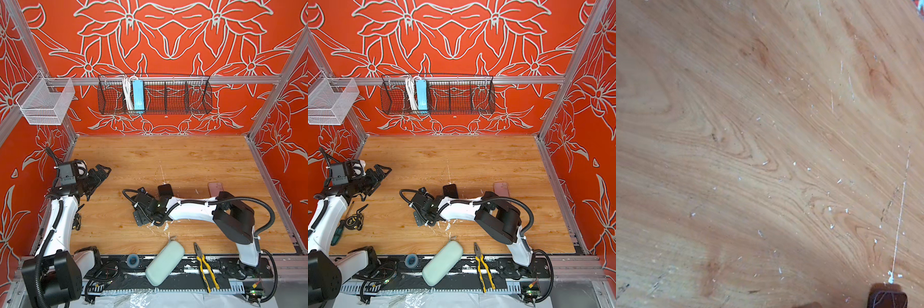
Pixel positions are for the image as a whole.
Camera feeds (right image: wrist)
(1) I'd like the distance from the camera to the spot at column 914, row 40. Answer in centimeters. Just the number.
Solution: 45.4
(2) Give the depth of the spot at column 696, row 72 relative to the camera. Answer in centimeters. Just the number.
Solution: 26.4
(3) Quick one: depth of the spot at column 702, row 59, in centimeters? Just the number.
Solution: 26.8
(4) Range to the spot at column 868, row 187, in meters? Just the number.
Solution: 0.371
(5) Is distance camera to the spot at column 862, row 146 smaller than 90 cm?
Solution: yes
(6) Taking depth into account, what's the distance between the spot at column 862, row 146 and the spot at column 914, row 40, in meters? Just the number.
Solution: 0.203
